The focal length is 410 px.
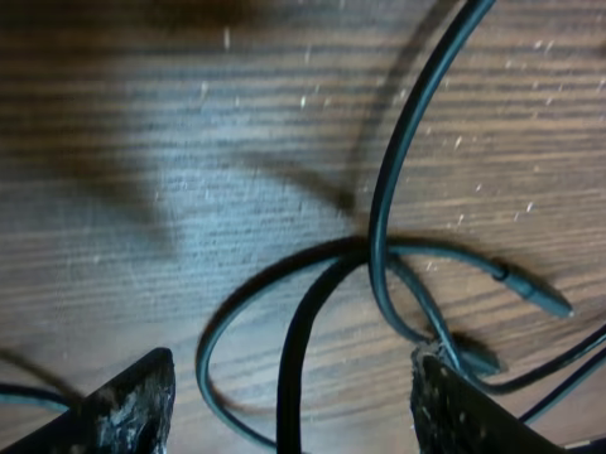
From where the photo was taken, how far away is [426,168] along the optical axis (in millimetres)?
105

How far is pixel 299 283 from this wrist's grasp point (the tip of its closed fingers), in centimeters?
3.2

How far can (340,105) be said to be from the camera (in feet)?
0.291

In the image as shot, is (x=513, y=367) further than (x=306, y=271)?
Yes

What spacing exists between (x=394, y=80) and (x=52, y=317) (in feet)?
0.350

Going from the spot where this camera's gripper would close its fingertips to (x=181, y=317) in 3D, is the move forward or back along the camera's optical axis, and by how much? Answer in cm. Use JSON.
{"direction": "forward", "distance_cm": 2.6}

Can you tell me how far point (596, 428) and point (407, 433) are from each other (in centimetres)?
16.2

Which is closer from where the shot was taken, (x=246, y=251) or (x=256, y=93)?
(x=256, y=93)

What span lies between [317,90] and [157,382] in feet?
0.225

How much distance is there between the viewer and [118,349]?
12.5 centimetres

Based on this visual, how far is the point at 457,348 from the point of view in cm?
16.0

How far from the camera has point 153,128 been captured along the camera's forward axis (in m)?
0.083

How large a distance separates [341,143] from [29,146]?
65 millimetres

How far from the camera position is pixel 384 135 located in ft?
0.315

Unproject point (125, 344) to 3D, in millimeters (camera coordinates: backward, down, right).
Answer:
(-124, 36, -54)

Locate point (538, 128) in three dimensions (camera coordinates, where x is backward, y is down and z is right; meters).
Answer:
(-0.104, -0.025, 0.060)

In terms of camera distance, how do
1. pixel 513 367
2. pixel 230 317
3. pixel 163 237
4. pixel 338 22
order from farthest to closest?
pixel 513 367 > pixel 230 317 > pixel 163 237 > pixel 338 22

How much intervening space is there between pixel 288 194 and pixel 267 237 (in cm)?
1.4

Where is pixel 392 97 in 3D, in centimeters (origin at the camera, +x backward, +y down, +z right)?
(-9.0, -2.8, 2.0)

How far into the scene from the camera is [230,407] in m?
0.161

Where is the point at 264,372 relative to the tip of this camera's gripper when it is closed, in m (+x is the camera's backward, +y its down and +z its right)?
(-0.055, 0.020, -0.012)

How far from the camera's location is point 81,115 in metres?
0.079

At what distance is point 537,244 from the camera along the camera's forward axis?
0.135 meters

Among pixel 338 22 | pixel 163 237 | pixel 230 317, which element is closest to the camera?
pixel 338 22

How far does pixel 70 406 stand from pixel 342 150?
12.2cm

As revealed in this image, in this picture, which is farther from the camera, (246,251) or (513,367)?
(513,367)

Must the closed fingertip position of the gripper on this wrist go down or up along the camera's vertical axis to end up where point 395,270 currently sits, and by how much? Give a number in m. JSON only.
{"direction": "up", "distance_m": 0.021}
